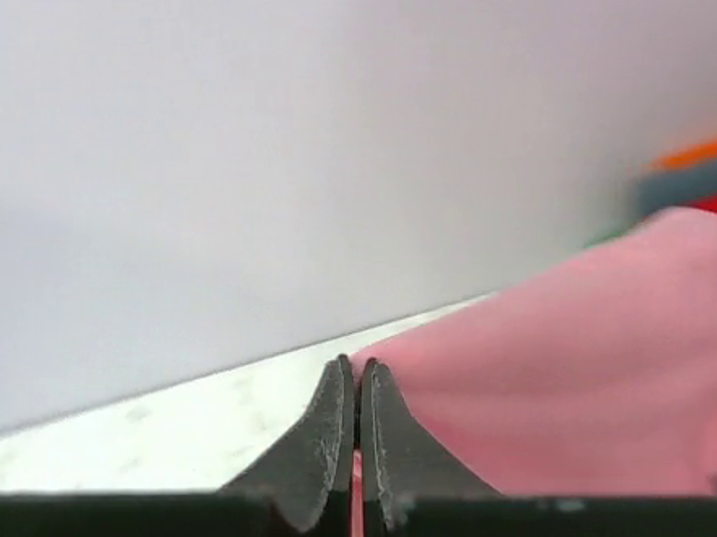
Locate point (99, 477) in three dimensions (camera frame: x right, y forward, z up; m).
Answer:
(-0.313, 0.760, -0.253)

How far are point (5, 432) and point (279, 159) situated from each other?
1.998ft

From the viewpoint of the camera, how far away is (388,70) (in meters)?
0.492

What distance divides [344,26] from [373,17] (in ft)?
0.073

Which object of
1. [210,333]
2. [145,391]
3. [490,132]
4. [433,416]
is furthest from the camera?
[145,391]

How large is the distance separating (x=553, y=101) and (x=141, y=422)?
603mm

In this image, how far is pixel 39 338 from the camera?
715 millimetres

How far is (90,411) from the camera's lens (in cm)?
83.4

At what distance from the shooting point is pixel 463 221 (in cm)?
61.4

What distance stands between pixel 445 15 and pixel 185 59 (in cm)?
19.4

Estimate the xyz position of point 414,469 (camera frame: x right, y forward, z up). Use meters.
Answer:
(0.008, 0.084, -0.027)

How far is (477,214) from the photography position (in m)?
0.608

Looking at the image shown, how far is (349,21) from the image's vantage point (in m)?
0.462

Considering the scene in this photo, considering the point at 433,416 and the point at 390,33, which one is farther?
the point at 390,33

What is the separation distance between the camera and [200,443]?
725 mm

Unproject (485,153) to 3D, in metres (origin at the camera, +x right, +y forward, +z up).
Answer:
(0.111, 0.555, 0.100)

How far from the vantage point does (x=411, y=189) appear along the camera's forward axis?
0.581m

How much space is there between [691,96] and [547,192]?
0.462 feet

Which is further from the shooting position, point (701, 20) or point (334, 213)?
point (334, 213)

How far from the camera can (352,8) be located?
1.492 feet

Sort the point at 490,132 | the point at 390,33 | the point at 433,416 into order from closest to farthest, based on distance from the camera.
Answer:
the point at 433,416, the point at 390,33, the point at 490,132

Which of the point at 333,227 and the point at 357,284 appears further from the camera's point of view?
the point at 357,284

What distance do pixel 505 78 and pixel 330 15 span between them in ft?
0.480
